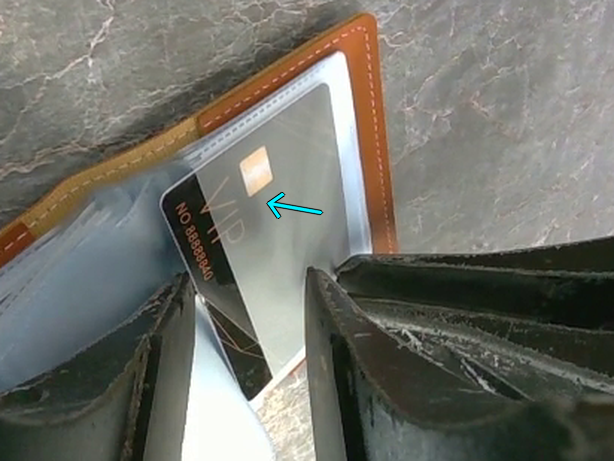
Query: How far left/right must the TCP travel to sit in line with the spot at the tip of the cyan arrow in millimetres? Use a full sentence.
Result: The sideways correction needed to align the end effector with the spot at the tip of the cyan arrow is 6 millimeters right.
